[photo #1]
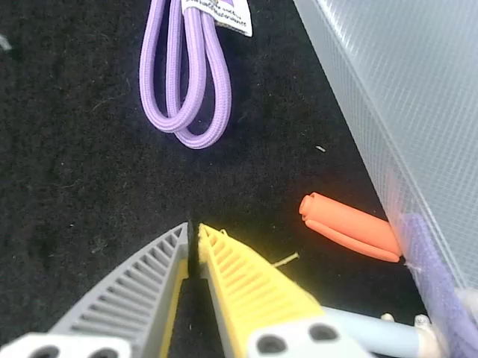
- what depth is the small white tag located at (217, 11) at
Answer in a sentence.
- Along the camera's viewing axis, the small white tag located at (217, 11) is 5.3 inches out.
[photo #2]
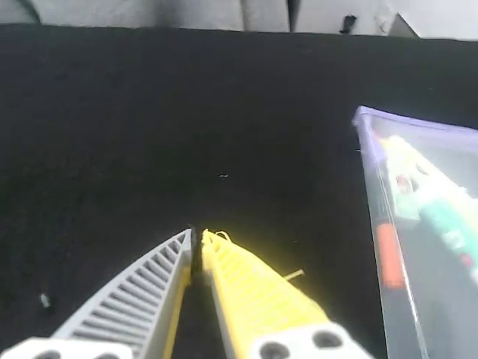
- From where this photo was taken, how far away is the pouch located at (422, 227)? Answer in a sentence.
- The depth at the pouch located at (422, 227) is 9.6 inches.
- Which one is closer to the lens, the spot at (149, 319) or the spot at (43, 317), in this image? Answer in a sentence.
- Between the spot at (149, 319) and the spot at (43, 317), the lens is nearest to the spot at (149, 319).
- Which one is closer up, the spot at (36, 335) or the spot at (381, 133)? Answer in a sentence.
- From the camera's viewpoint, the closer of the spot at (36, 335) and the spot at (381, 133) is the spot at (36, 335).
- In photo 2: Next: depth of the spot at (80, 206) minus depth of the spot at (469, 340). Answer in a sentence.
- Seen from the camera, the spot at (80, 206) lies further off than the spot at (469, 340) by about 1.5 inches.
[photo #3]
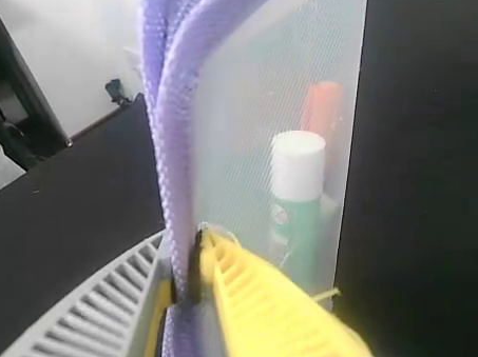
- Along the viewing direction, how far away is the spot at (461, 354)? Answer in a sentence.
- The camera is separated from the spot at (461, 354) by 9.6 inches.
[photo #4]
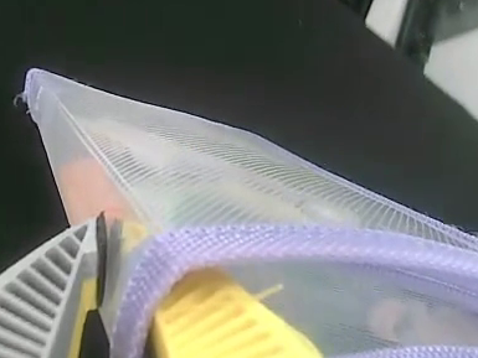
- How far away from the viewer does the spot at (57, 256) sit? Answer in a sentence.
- The distance between the lens and the spot at (57, 256) is 4.5 inches.
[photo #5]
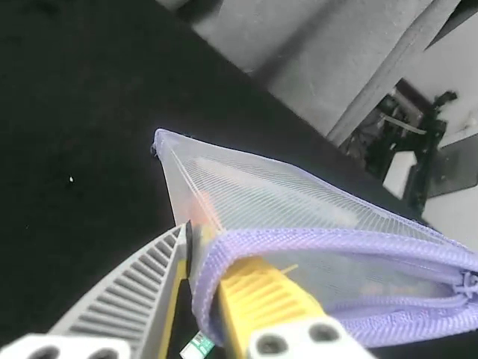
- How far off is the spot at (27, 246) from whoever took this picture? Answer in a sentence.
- From where the picture was taken, the spot at (27, 246) is about 11.7 inches away.
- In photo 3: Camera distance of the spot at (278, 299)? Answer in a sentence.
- The spot at (278, 299) appears at a camera distance of 4.0 inches.
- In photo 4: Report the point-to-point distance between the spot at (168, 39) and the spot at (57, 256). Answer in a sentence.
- Measured in 3D, the distance from the spot at (168, 39) to the spot at (57, 256) is 11.6 inches.
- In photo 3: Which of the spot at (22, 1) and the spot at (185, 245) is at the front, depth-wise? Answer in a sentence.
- Between the spot at (22, 1) and the spot at (185, 245), the one that comes first in depth is the spot at (185, 245).
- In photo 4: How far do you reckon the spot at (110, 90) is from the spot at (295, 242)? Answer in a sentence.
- The estimated distance from the spot at (295, 242) to the spot at (110, 90) is 10.6 inches.
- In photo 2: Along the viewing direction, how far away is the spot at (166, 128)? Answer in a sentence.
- The spot at (166, 128) appears at a camera distance of 11.4 inches.
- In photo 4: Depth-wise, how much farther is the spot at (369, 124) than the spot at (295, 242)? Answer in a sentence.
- Relative to the camera, the spot at (369, 124) is deeper than the spot at (295, 242) by 13.7 inches.
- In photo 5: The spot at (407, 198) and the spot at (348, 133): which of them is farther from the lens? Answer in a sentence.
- For the spot at (407, 198) versus the spot at (348, 133), the deeper object is the spot at (407, 198).
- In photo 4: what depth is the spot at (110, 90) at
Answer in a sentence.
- Looking through the camera, the spot at (110, 90) is about 14.2 inches away.
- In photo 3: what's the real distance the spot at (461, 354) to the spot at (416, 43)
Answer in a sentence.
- As the crow flies, the spot at (461, 354) to the spot at (416, 43) is 12.3 inches.
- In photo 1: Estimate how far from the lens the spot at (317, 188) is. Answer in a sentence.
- The distance from the camera to the spot at (317, 188) comes out to 5.4 inches.
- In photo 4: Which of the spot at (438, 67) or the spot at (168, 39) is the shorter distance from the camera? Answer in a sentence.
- Comparing the spot at (438, 67) with the spot at (168, 39), the nearer to the camera is the spot at (168, 39).
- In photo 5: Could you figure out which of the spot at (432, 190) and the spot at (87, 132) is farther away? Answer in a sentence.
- Seen from the camera, of the spot at (432, 190) and the spot at (87, 132) the further one is the spot at (432, 190).
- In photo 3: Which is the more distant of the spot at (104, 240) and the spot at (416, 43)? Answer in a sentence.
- When the spot at (104, 240) and the spot at (416, 43) are compared by camera distance, the farther is the spot at (416, 43).
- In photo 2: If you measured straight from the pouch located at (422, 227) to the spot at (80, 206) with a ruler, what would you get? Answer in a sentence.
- The direct distance between the pouch located at (422, 227) and the spot at (80, 206) works out to 9.3 inches.
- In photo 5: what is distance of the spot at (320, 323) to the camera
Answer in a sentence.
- Measured from the camera, the spot at (320, 323) is 3.0 inches away.
